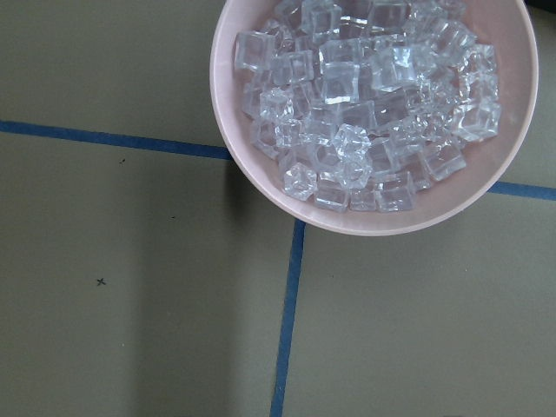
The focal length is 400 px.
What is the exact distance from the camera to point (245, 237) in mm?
355

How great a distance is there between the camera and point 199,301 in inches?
14.07

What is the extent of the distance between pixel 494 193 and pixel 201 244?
0.260 metres

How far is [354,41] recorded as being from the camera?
0.927 ft

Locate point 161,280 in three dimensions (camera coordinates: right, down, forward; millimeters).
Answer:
(-105, 65, 358)

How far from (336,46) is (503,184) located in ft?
0.628

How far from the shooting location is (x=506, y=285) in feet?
1.148

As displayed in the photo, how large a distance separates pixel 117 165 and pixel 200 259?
111mm

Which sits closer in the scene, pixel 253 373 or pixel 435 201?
pixel 435 201

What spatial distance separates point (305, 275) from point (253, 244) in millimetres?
54

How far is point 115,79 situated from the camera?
35.4 centimetres

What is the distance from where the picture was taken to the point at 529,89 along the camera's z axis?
25.8 centimetres

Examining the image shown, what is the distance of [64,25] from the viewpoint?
0.354 metres

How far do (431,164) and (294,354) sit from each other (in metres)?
0.199

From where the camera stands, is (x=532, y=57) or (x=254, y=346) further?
(x=254, y=346)

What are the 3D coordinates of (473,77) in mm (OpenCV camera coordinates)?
(135, -90, 278)

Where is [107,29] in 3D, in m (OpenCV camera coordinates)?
(-0.151, -0.156, 0.353)

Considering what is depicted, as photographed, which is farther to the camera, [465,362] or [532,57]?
[465,362]

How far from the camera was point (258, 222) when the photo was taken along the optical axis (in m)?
0.354

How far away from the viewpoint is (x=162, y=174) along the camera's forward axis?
0.355 m

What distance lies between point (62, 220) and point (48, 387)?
153 millimetres
